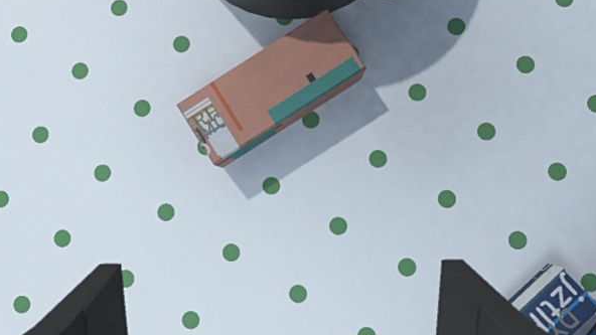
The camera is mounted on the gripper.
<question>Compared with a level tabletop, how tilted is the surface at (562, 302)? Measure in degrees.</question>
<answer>0°</answer>
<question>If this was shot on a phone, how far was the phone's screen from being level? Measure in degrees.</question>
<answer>4°</answer>
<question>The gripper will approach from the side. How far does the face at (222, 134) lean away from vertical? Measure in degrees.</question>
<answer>90°</answer>
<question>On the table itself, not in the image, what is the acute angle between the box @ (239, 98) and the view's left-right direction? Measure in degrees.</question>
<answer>33°</answer>
